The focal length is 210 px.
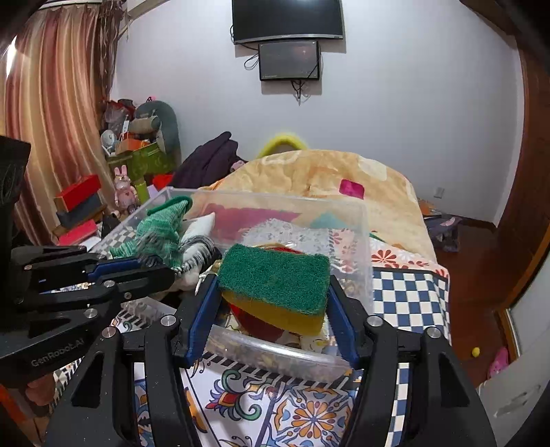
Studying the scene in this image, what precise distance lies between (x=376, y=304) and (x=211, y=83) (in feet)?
5.463

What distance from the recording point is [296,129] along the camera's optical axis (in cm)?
135.6

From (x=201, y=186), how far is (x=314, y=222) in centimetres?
64.6

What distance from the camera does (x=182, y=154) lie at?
5.478 feet

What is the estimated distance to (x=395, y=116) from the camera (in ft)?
3.598

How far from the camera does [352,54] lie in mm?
941

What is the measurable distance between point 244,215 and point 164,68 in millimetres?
1831

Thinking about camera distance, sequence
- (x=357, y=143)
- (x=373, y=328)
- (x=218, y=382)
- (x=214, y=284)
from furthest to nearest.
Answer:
(x=357, y=143) → (x=218, y=382) → (x=214, y=284) → (x=373, y=328)

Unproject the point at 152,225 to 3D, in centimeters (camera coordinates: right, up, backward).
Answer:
(-10.0, 0.3, -16.4)

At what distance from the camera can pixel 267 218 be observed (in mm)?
243

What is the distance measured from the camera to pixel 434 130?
3.424 feet

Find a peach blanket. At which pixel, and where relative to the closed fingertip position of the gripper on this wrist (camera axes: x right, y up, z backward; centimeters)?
(343,171), offset (25.2, 22.7, -54.1)

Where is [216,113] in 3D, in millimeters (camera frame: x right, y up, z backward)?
(-399, 868, -1409)

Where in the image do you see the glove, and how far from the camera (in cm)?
(158,230), 16.5 cm

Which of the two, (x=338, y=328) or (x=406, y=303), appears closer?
(x=338, y=328)

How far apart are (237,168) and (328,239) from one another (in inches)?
29.03

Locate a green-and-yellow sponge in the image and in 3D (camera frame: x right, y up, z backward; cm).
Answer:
(275, 287), at (0.3, -2.9, -10.2)

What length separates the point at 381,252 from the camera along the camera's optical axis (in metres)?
0.289

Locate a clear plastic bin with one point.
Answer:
(364,240)

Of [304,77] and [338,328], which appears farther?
[304,77]

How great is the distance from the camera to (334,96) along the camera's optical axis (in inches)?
45.35
